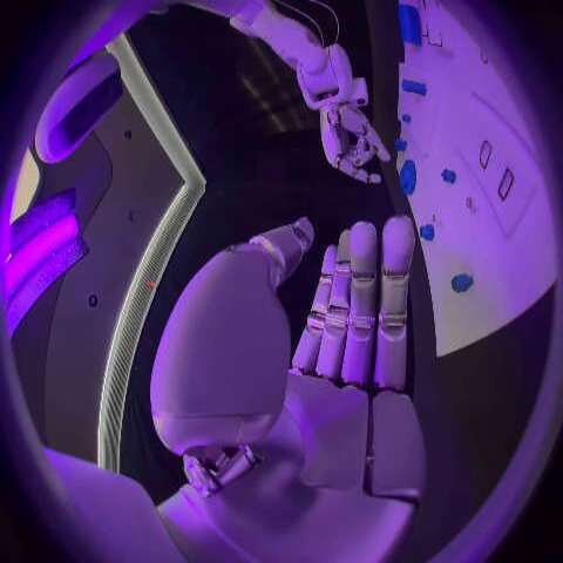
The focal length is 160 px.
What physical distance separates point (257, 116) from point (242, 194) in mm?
573

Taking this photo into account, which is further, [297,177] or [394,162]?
[297,177]

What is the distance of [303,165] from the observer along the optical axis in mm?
1099

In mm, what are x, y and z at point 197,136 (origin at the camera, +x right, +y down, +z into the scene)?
(-927, -1227, 1280)

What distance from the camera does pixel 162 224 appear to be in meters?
1.268

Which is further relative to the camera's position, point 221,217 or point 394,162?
point 221,217

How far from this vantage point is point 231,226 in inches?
46.90

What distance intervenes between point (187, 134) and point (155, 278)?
1272mm

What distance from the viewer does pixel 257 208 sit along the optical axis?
1.146 meters

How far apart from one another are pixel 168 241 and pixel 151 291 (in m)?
0.433

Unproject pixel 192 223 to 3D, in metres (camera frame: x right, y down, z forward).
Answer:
(-0.973, -0.489, 1.483)

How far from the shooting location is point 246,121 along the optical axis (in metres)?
1.121

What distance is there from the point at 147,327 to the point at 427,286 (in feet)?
5.628

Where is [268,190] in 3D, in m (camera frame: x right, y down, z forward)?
(-0.134, -0.565, 1.165)

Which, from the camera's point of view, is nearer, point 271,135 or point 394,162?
point 394,162

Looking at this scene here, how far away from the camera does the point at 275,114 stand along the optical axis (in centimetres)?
103.7

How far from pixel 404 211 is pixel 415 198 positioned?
0.086 m

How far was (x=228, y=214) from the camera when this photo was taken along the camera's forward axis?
127.7cm

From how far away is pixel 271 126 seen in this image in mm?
1118

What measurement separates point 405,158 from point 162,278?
71.13 inches

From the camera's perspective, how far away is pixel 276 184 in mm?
1152
